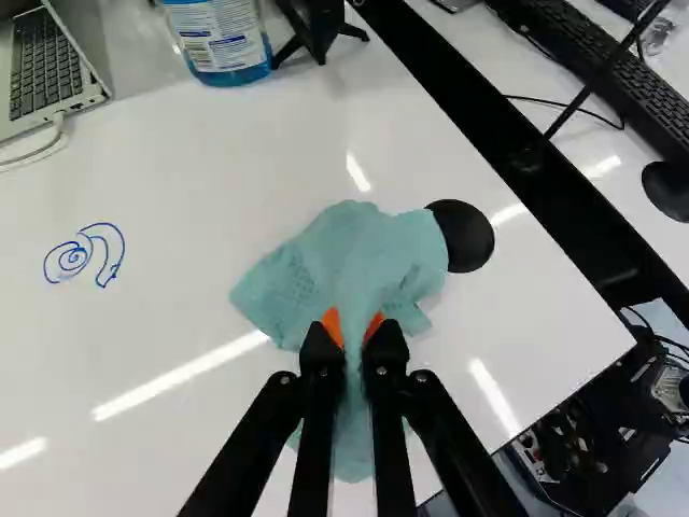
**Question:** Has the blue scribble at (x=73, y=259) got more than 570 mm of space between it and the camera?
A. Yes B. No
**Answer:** B. No

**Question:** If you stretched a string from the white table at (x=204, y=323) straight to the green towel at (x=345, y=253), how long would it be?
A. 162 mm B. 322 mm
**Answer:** A. 162 mm

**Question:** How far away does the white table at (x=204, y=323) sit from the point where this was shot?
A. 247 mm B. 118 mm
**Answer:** A. 247 mm

